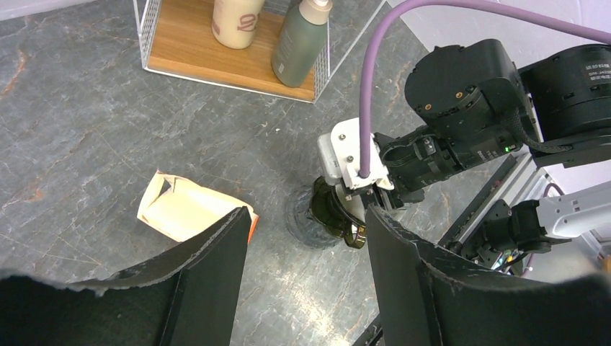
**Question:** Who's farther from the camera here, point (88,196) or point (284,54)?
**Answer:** point (284,54)

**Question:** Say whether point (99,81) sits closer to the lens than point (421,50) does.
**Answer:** yep

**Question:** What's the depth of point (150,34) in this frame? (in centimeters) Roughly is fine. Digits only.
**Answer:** 52

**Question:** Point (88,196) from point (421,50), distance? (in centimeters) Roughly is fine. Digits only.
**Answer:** 78

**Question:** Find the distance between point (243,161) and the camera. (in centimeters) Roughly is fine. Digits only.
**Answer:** 51

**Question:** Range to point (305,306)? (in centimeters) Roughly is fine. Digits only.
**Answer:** 47

